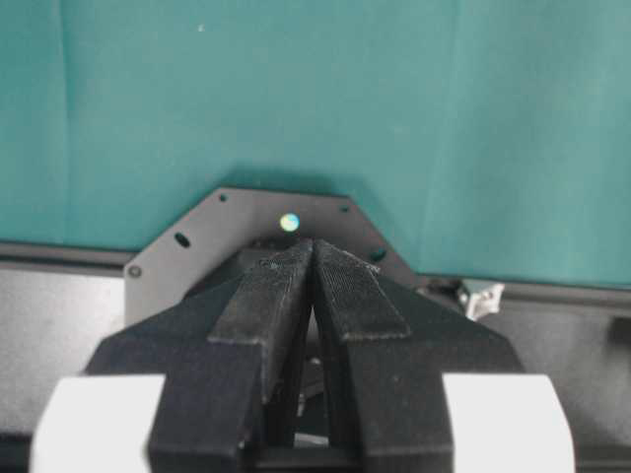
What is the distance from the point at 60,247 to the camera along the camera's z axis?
17.30 inches

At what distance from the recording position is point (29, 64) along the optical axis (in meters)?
0.40

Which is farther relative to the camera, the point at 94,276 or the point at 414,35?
the point at 94,276

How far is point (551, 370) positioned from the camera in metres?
0.48

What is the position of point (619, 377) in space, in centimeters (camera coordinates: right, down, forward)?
(24.4, 11.3, 48.3)

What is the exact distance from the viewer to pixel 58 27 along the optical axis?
38.9 centimetres

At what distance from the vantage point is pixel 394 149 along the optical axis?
41.8 cm

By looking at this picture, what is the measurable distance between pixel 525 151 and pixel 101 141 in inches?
11.14

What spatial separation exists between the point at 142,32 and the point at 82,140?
0.270 ft

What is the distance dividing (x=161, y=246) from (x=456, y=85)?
8.82 inches

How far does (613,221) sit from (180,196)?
30.2 cm

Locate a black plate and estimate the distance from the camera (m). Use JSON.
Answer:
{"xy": [286, 221], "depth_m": 0.423}

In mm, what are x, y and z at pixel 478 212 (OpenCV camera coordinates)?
(121, -14, 434)

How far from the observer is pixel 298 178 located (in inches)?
16.72

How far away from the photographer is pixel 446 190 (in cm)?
42.9

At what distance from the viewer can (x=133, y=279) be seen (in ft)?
1.43

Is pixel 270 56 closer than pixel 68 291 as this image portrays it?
Yes
